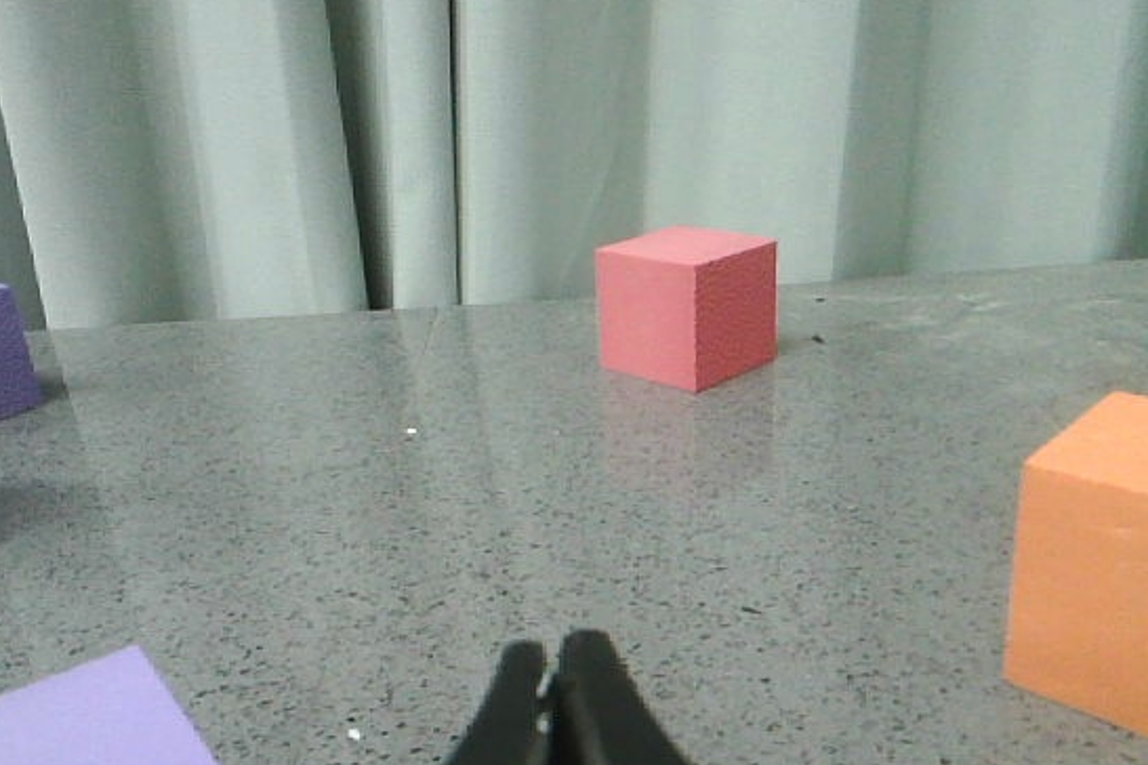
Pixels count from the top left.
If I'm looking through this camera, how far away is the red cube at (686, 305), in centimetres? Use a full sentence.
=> Relative to the camera, the red cube at (686, 305) sits at a depth of 45.7 centimetres.
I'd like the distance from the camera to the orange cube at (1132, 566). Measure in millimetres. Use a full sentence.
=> The distance from the camera to the orange cube at (1132, 566) is 232 millimetres.
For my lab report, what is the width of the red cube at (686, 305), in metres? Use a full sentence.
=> The width of the red cube at (686, 305) is 0.084 metres.
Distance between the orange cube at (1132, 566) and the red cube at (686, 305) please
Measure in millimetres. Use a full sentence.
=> The 3D distance between the orange cube at (1132, 566) and the red cube at (686, 305) comes to 250 millimetres.
